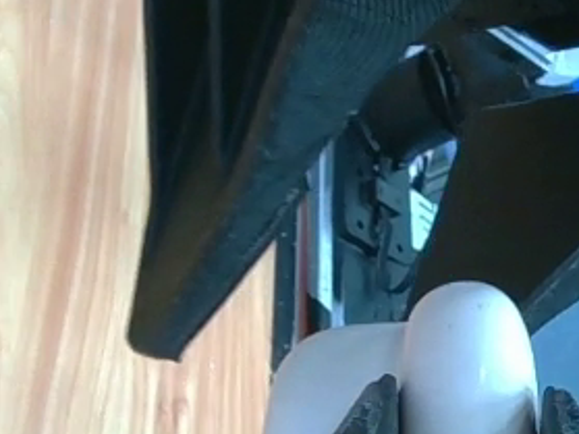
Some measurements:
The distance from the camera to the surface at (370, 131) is 0.617 m.
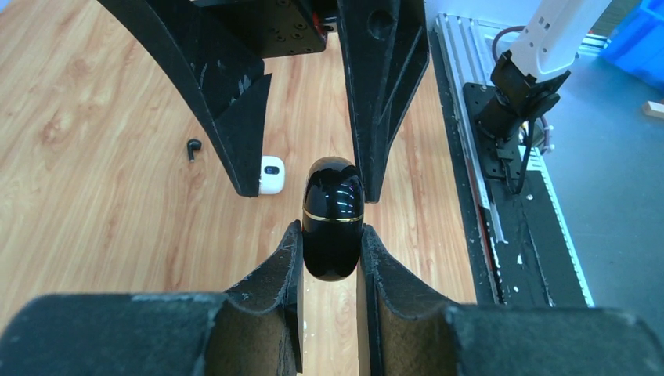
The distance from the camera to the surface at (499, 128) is 0.529 m.
